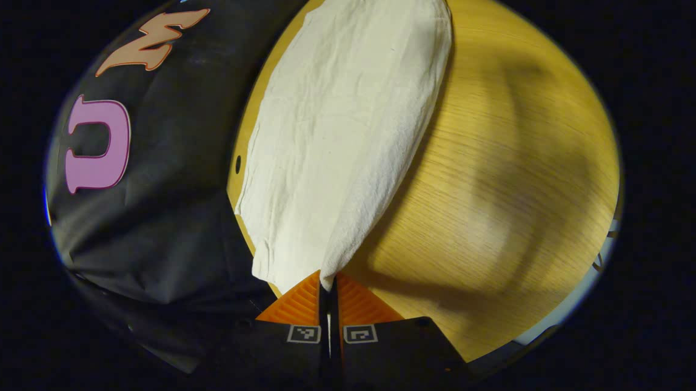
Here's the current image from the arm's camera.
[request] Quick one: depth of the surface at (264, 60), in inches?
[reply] 17.0 inches
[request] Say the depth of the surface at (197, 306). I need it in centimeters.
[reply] 40.8 centimeters
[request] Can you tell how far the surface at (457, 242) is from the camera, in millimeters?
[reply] 101 millimeters
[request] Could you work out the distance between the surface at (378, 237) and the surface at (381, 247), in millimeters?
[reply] 9 millimeters
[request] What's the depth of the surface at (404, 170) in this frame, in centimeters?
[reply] 12.0 centimeters
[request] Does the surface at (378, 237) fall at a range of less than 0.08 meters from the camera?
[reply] no
